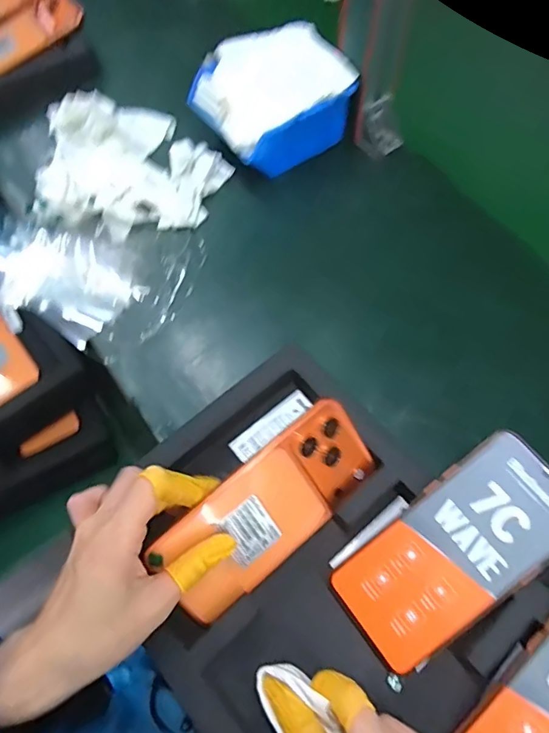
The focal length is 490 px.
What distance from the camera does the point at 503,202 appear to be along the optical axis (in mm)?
815

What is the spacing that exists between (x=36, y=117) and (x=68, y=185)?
13.6 cm

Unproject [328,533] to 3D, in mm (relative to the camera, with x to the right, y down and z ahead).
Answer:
(39, 120, 347)

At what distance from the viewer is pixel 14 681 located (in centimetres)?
25.3

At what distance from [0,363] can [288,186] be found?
38.8 centimetres

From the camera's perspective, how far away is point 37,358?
22.47 inches

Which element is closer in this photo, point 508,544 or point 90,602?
point 90,602

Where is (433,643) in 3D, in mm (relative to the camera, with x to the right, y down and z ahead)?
(100, 174, 305)

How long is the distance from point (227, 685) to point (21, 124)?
0.608 m

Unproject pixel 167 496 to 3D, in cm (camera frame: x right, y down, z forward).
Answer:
(-6.3, 7.7, 28.6)

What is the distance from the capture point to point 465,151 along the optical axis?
80.1 cm

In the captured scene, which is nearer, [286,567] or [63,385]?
[286,567]

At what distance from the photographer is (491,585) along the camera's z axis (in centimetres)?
30.6

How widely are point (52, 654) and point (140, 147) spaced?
0.470 meters

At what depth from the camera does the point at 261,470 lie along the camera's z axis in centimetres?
32.5

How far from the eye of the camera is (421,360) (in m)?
0.412

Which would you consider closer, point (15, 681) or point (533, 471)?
point (15, 681)

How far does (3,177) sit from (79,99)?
0.136 metres

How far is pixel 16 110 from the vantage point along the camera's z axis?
561 millimetres

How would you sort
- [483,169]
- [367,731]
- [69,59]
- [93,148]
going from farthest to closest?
[483,169] → [69,59] → [93,148] → [367,731]

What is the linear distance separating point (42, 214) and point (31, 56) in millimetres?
239

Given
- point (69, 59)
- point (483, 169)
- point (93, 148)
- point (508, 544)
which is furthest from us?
point (483, 169)

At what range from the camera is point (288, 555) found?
0.339 meters
